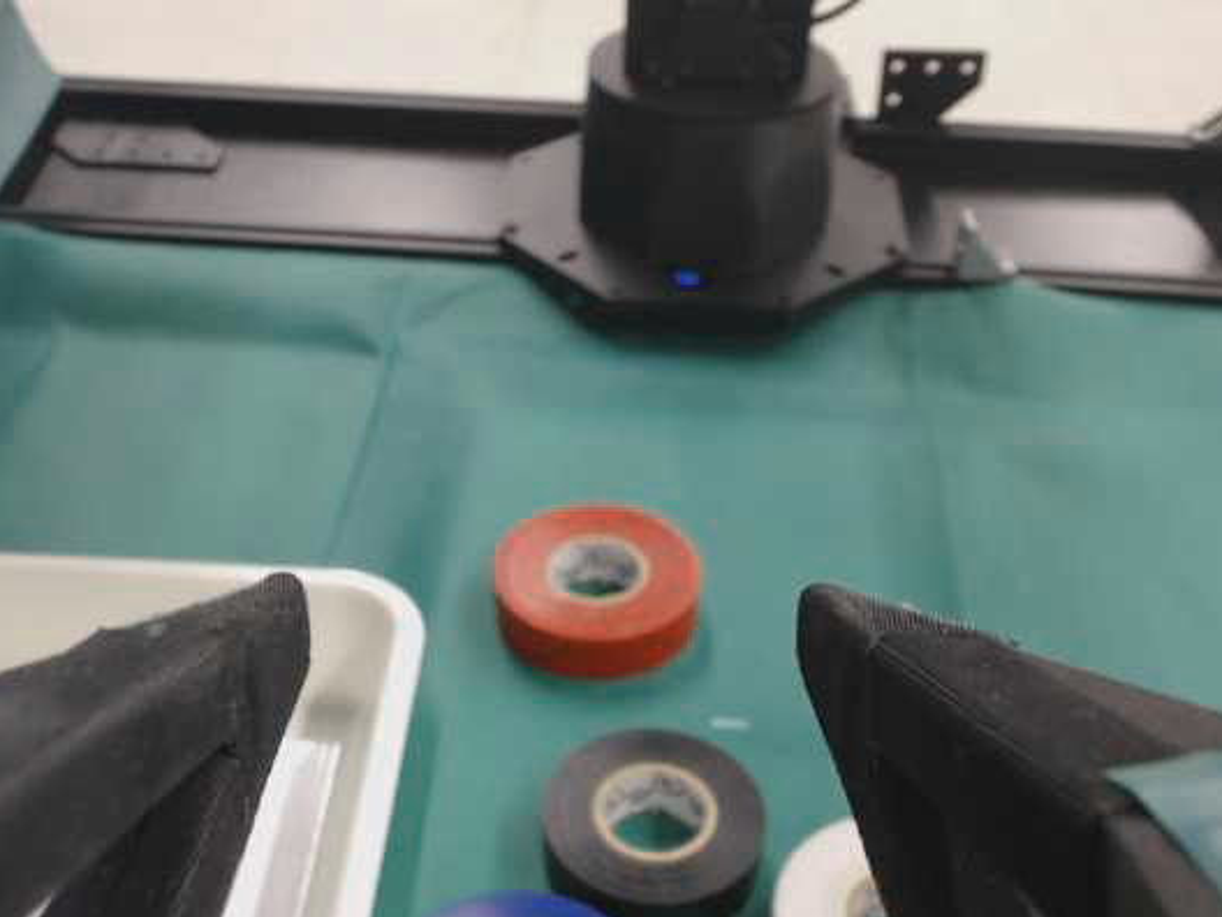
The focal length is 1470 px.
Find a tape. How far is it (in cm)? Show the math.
Location: (670, 892)
Endpoints: (545, 834), (762, 834)
Size in pixels = 762 - 545 = 217 px
Physical size ~ 6.5 cm
Distance = focal length * physical size / size in pixels = 1470 * 6.5 / 217 = 44.0 cm
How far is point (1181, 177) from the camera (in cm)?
82.9
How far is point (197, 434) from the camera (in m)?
0.645
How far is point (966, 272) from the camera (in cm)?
72.9
